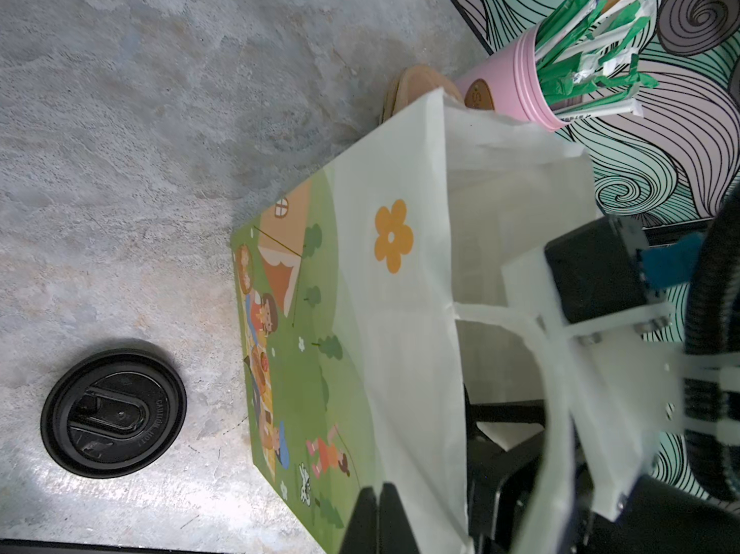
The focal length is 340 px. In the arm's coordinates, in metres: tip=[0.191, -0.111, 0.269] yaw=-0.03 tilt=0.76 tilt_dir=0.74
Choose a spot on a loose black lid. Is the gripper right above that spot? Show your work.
Loose black lid: at (113, 414)
Going straight down, the gripper lands at: (207, 375)
Error right in the image: about -0.067 m
Error up in the image: about -0.018 m
Image right, in the arm's axes = (cos(yaw), sin(yaw)) = (cos(-0.03), sin(-0.03)) = (1.000, -0.030)
Image up, in the arm's axes = (-sin(yaw), cos(yaw)) = (0.030, 1.000)
Move = error right * image right + error up * image up = -0.067 * (1.000, -0.030) + (-0.018) * (0.030, 1.000) = (-0.068, -0.016) m
Goal = tip + move = (0.191, -0.111) + (-0.068, -0.016) = (0.123, -0.127) m
Distance to move = sqrt((-0.068)^2 + (-0.016)^2) = 0.070 m
Lined up (within 0.02 m)? 0.070 >= 0.02, so no
